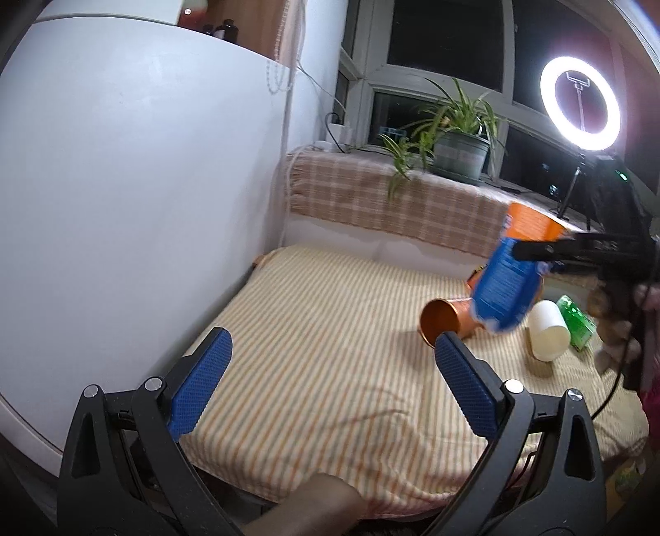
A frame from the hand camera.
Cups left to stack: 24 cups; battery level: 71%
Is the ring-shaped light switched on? Yes, it is on.
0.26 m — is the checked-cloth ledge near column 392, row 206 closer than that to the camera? No.
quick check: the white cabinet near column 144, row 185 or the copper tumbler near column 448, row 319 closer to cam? The white cabinet.
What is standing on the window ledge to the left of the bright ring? A potted plant.
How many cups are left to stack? There are 24 cups left to stack.
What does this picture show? A gripper's view of a room with a striped cloth surface holding a few cups, another gripper holding a blue and orange object, and windows behind.
